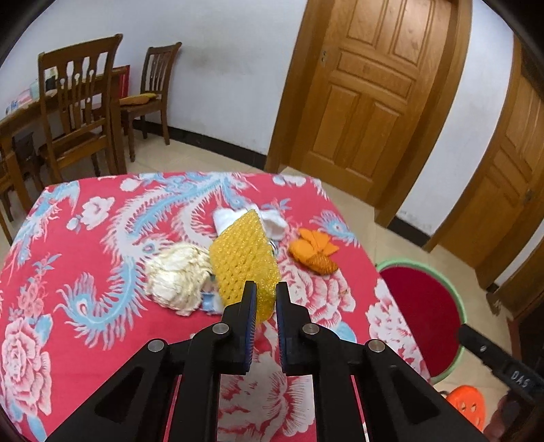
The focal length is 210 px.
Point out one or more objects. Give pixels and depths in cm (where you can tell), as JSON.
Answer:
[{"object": "orange foam net", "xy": [314, 253]}, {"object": "red flowered tablecloth", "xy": [85, 272]}, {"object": "white tissue", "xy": [273, 221], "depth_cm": 24.3}, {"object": "yellow foam fruit net", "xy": [244, 262]}, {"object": "crumpled cream paper", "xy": [177, 279], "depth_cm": 15.2}]

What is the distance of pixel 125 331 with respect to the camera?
13.8 centimetres

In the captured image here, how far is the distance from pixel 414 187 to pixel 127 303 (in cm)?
145.7

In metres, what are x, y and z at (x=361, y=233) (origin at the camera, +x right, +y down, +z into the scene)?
(0.558, 0.075, 1.241)

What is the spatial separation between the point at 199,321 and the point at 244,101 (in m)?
1.460

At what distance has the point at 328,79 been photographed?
3.832ft

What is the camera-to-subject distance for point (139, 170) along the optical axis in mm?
1277

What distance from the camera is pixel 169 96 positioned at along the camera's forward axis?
144.8cm

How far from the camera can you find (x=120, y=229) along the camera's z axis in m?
0.222

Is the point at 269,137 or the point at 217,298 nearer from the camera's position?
the point at 217,298

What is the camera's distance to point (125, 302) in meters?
0.158

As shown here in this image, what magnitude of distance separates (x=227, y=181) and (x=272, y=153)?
1149mm

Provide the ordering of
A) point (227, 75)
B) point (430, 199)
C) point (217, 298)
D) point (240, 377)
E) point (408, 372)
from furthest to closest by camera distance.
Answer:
point (227, 75) → point (430, 199) → point (217, 298) → point (240, 377) → point (408, 372)

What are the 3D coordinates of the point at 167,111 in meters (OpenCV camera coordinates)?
(-0.919, -0.998, 1.540)

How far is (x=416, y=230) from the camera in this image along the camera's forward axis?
1252 millimetres

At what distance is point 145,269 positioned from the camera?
15.4cm

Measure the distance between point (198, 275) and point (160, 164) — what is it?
1497 millimetres

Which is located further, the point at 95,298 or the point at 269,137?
the point at 269,137
